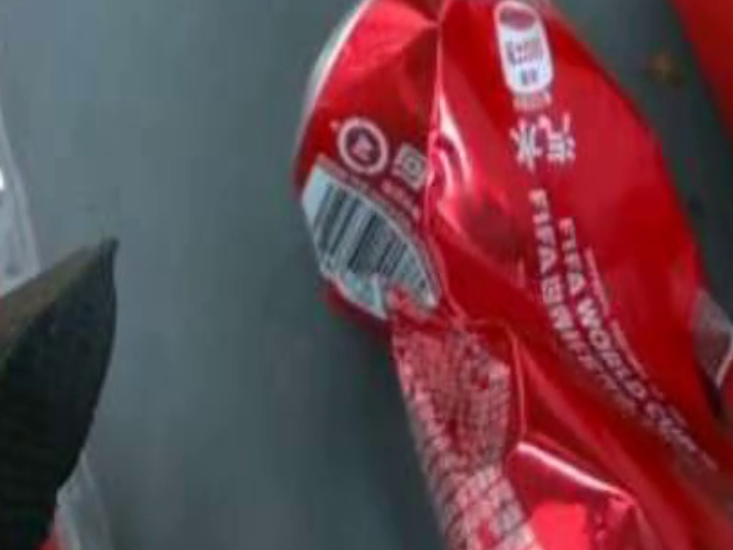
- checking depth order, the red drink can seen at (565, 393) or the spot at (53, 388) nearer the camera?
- The spot at (53, 388) is closer.
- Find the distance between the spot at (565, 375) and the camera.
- Depth: 13.4 centimetres.
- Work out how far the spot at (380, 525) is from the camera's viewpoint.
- Approximately 17.3 centimetres.
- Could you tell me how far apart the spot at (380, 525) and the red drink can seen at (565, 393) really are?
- Looks like 5.5 centimetres.
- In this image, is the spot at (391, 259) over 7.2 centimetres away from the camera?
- Yes
